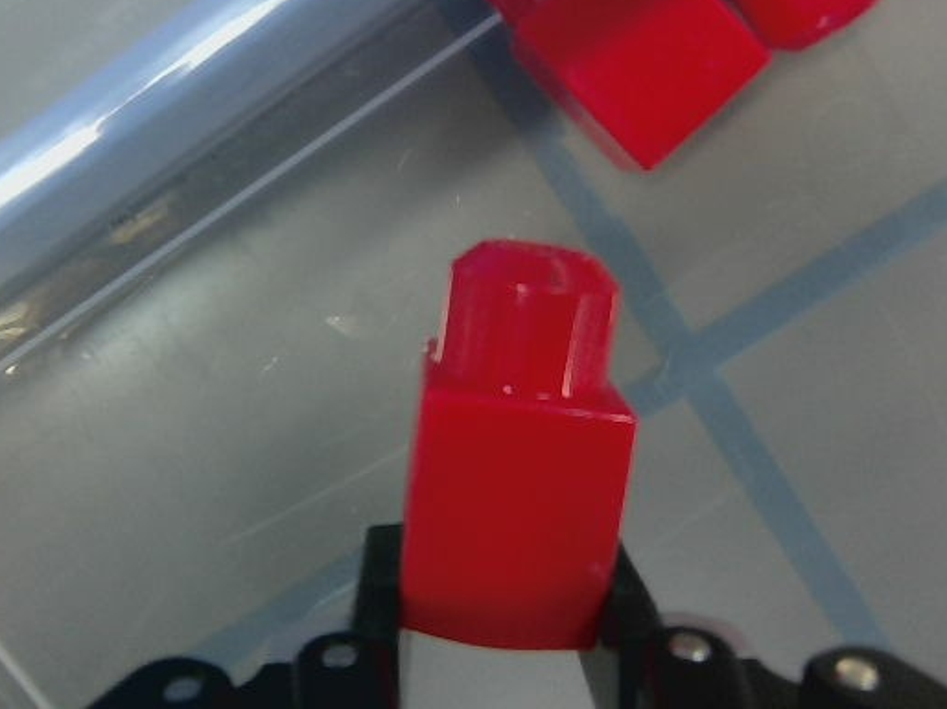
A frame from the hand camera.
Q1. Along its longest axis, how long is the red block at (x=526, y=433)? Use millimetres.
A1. Around 58 millimetres

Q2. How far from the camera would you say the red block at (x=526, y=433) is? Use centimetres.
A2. Around 11.9 centimetres

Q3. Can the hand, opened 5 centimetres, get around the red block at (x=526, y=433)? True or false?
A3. True

